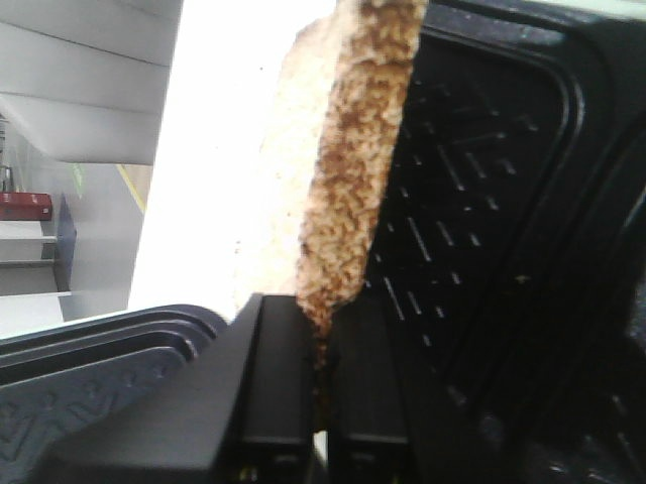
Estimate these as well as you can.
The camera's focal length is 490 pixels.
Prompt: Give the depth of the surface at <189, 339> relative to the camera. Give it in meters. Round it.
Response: 0.22 m

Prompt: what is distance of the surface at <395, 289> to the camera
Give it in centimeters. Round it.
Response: 18 cm

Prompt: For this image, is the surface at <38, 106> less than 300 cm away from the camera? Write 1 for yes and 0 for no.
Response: 1

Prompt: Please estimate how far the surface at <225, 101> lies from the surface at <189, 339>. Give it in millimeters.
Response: 265 mm

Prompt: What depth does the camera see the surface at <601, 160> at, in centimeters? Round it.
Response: 12 cm

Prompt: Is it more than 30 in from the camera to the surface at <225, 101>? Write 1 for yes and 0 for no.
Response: 0

